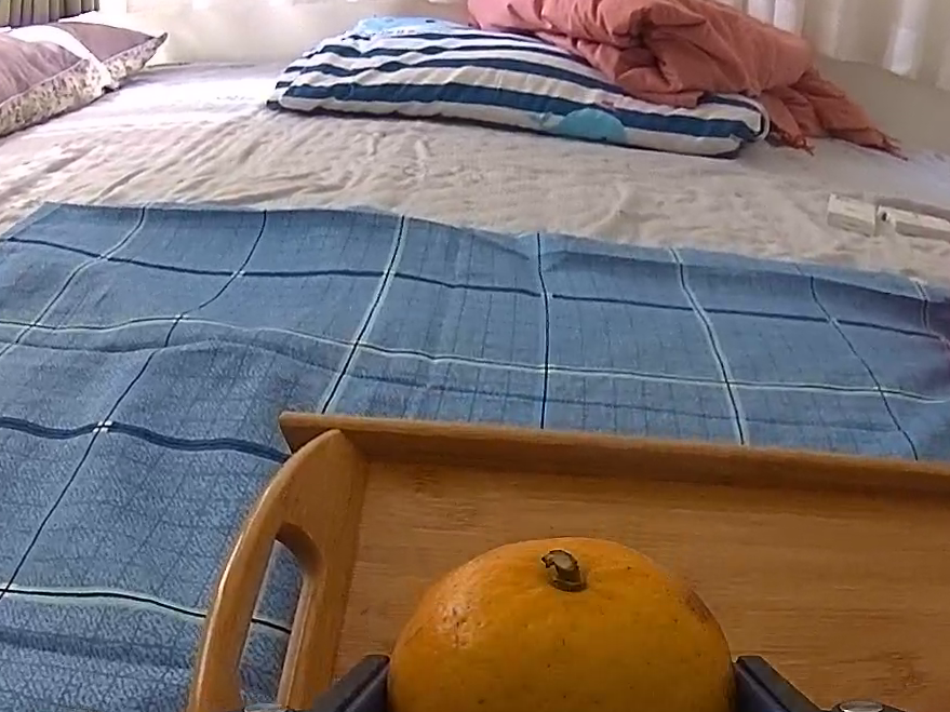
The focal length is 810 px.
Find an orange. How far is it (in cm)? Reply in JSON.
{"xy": [560, 700], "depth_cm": 11.8}
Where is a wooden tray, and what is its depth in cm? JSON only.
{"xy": [843, 537], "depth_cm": 35.6}
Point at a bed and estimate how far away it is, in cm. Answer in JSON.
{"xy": [270, 138], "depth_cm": 88.7}
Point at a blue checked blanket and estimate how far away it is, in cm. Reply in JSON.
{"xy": [30, 464], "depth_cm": 32.4}
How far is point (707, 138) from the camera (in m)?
1.02
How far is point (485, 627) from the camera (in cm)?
12.5
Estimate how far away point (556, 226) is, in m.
0.70
